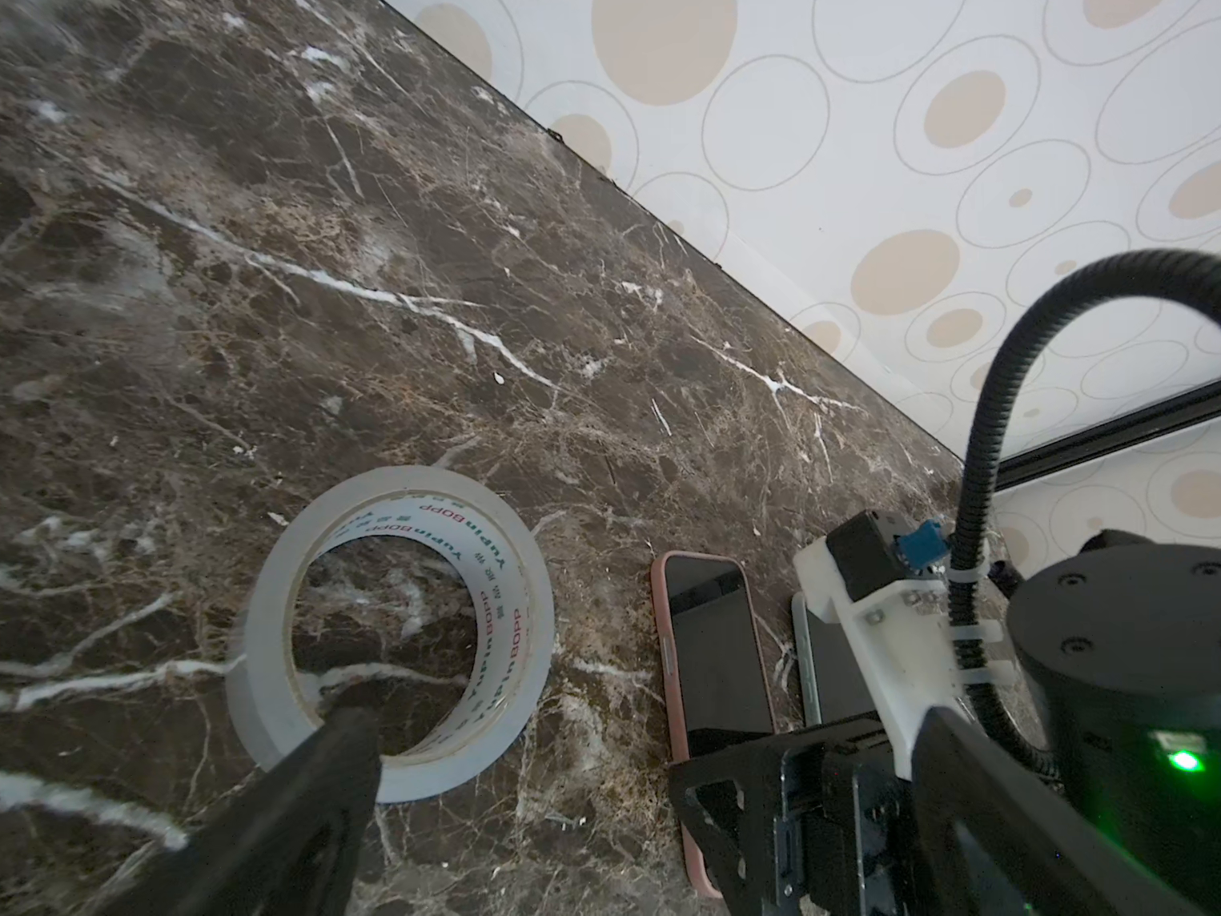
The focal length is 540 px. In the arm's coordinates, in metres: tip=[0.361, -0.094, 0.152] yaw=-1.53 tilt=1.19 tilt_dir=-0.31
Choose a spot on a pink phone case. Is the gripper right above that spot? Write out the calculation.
Pink phone case: at (656, 573)
Going straight down, the gripper lands at: (427, 770)
Gap right in the image ≈ 0.124 m
Gap up in the image ≈ 0.095 m
Image right, in the arm's axes = (cos(yaw), sin(yaw)) = (cos(-1.53), sin(-1.53)) = (0.041, -0.999)
Image up, in the arm's axes = (-sin(yaw), cos(yaw)) = (0.999, 0.041)
Move = gap right * image right + gap up * image up = 0.124 * (0.041, -0.999) + 0.095 * (0.999, 0.041) = (0.100, -0.120) m
Goal = tip + move = (0.361, -0.094) + (0.100, -0.120) = (0.461, -0.214) m
Length of the move = sqrt(0.100^2 + (-0.120)^2) = 0.156 m
Lined up (within 0.02 m)? 0.156 >= 0.02, so no
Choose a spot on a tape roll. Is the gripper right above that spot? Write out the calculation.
Tape roll: at (420, 504)
Going straight down, the gripper lands at: (427, 770)
Gap right in the image ≈ -0.017 m
Gap up in the image ≈ 0.079 m
Image right, in the arm's axes = (cos(yaw), sin(yaw)) = (cos(-1.53), sin(-1.53)) = (0.041, -0.999)
Image up, in the arm's axes = (-sin(yaw), cos(yaw)) = (0.999, 0.041)
Move = gap right * image right + gap up * image up = -0.017 * (0.041, -0.999) + 0.079 * (0.999, 0.041) = (0.078, 0.020) m
Goal = tip + move = (0.361, -0.094) + (0.078, 0.020) = (0.439, -0.074) m
Length of the move = sqrt(0.078^2 + 0.020^2) = 0.081 m
Lined up (within 0.02 m)? 0.081 >= 0.02, so no
